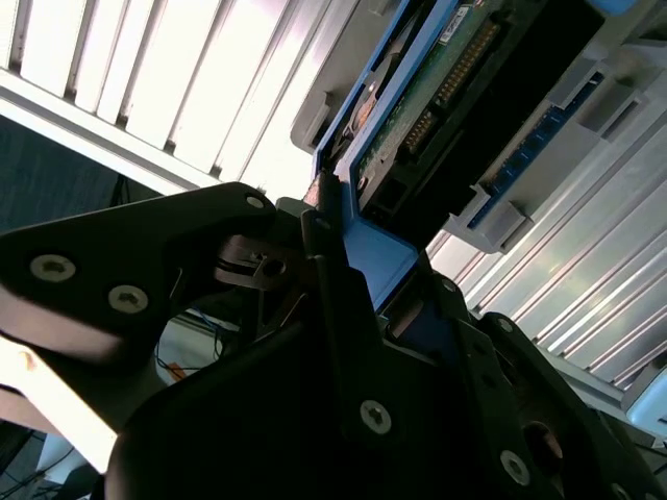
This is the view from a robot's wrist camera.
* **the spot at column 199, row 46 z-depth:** 29.1 cm
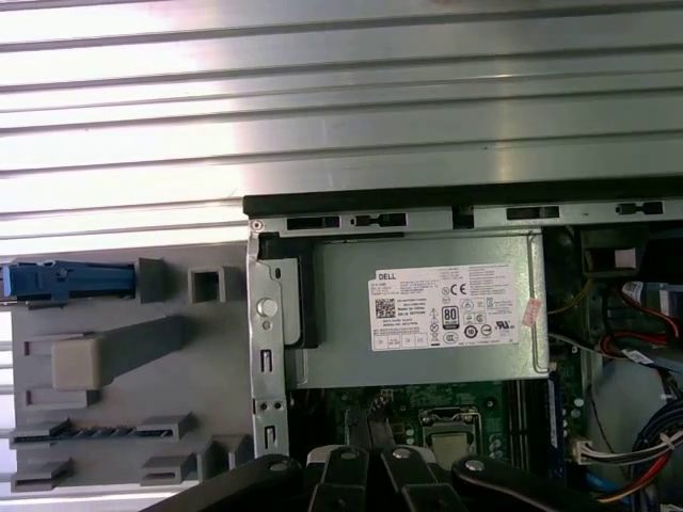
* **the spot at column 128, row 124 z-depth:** 38.8 cm
